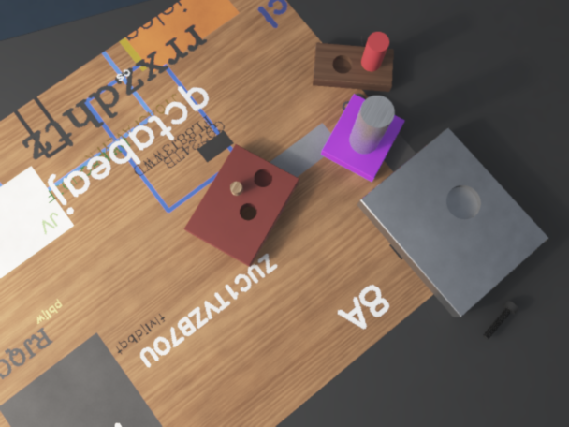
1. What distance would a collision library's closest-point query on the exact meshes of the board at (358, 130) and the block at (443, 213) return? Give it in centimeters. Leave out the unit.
0.7
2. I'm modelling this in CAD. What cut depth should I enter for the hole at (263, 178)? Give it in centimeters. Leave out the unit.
0.9
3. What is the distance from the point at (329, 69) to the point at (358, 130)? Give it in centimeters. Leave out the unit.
8.5
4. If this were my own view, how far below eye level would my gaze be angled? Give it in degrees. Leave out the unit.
80
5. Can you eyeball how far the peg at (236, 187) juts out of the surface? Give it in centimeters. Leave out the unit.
1.0
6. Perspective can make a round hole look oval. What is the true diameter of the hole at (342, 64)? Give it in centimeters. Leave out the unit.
1.8
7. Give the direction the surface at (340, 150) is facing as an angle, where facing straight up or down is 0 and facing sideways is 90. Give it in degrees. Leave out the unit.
0
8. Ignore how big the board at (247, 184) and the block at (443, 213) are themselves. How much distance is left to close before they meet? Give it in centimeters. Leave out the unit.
5.4
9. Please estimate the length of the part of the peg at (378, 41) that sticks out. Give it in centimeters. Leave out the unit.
3.8
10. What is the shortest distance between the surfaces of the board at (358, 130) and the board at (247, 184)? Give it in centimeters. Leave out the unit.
3.2
